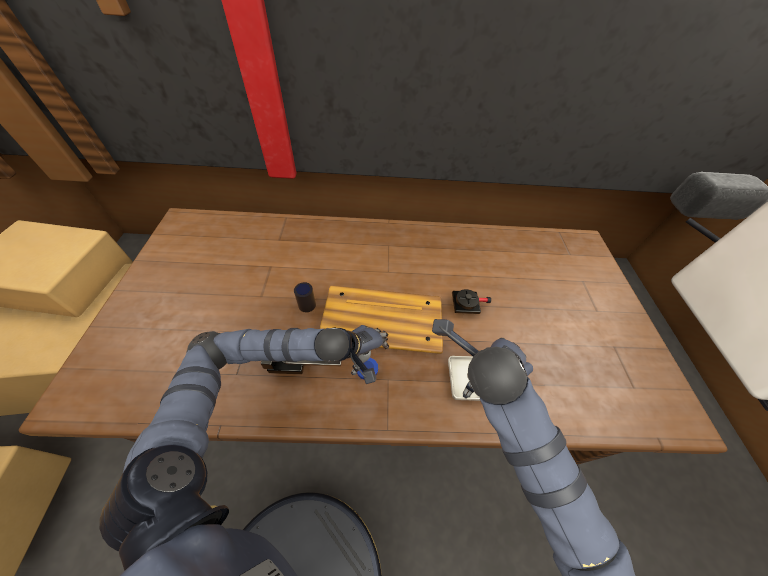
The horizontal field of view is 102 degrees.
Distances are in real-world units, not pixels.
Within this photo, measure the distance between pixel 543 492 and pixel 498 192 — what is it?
5.965ft

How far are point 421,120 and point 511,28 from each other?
417 mm

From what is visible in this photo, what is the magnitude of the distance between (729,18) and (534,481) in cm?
164.8

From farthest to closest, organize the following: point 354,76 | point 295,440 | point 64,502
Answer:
point 64,502 → point 354,76 → point 295,440

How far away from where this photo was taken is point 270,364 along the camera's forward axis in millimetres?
854

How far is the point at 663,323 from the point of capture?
78.12 inches

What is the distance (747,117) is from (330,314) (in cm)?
188.9

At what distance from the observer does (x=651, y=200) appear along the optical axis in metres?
1.918

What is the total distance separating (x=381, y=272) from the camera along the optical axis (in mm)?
1169

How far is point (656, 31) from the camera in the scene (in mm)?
1066

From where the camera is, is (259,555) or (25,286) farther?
(25,286)

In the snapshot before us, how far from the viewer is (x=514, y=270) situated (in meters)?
1.213

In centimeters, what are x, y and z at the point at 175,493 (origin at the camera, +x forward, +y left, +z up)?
(41.9, 28.4, -28.0)

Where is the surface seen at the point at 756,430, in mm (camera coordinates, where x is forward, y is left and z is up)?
(1510, -1825, -698)

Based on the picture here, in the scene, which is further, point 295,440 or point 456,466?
point 456,466

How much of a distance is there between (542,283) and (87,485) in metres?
2.053

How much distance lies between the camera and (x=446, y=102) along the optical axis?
1254 millimetres

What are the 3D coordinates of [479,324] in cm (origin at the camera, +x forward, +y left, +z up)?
(105.2, -32.6, -12.5)

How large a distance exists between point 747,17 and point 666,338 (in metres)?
1.600

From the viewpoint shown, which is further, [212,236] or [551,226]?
[551,226]

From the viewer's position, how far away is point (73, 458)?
1.360 metres

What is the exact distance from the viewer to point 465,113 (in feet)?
4.221

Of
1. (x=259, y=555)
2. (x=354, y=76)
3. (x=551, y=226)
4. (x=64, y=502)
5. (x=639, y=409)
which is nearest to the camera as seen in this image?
(x=259, y=555)
